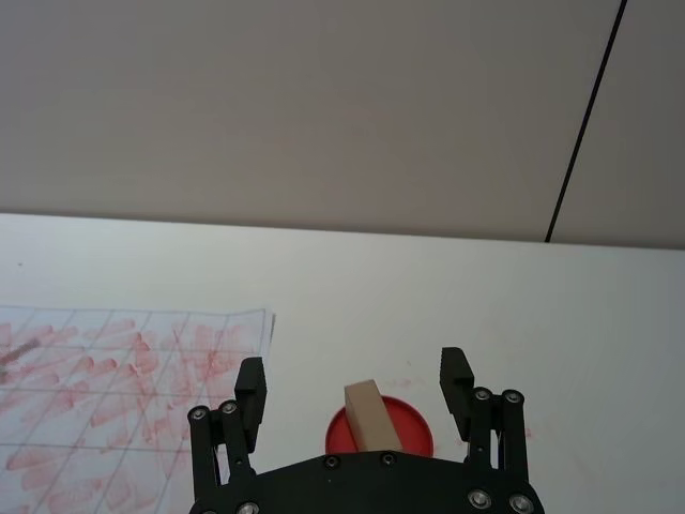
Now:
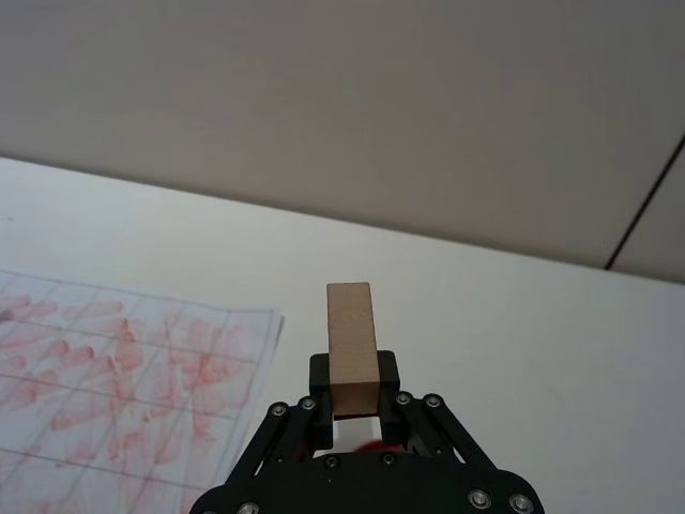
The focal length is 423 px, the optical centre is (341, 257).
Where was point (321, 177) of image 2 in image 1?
[292, 195]
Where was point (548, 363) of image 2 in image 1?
[499, 320]
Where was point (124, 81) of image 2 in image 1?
[113, 134]
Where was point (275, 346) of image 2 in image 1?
[271, 337]
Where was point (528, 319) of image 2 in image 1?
[480, 289]
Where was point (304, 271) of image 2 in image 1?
[288, 275]
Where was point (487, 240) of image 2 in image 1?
[441, 230]
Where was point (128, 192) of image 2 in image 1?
[125, 229]
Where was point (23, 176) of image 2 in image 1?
[27, 226]
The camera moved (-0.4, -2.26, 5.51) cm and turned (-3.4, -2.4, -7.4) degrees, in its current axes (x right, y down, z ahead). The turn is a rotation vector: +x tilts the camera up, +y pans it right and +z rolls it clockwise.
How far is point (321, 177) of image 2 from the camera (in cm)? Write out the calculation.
Match in image 1: (292, 195)
Lens distortion: small
Without the rotation = (292, 195) rotated by (3.4, 2.4, 7.4) degrees = (319, 165)
Parallax in y = 165 - 177 = -12 px
Pixels from centre = 165 - 257 = -92 px
Depth = (focal length × move down - pixels from centre × move ahead) / parallax = (423 × (-2.26) - (-92) × 5.51) / (-12) = (-955.98 - (-506.92)) / (-12) = -449.06 / (-12) = 37.4 cm
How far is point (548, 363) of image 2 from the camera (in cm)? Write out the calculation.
Match in image 1: (499, 320)
Lens distortion: small
Without the rotation = (499, 320) rotated by (3.4, 2.4, 7.4) degrees = (510, 316)
Parallax in y = 316 - 363 = -47 px
Pixels from centre = 316 - 257 = 59 px
Depth = (focal length × move down - pixels from centre × move ahead) / parallax = (423 × (-2.26) - 59 × 5.51) / (-47) = (-955.98 - 325.09) / (-47) = -1281.07 / (-47) = 27.3 cm
